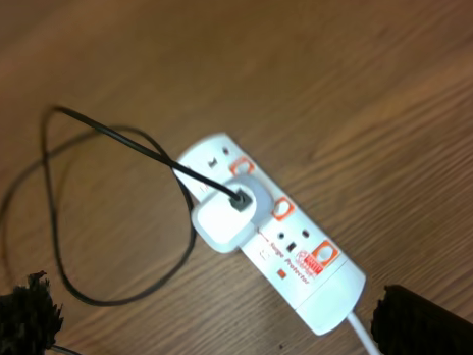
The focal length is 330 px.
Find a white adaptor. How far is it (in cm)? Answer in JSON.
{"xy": [312, 273], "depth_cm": 28.3}
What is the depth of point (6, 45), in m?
0.451
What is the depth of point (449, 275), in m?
0.285
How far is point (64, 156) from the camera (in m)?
0.393
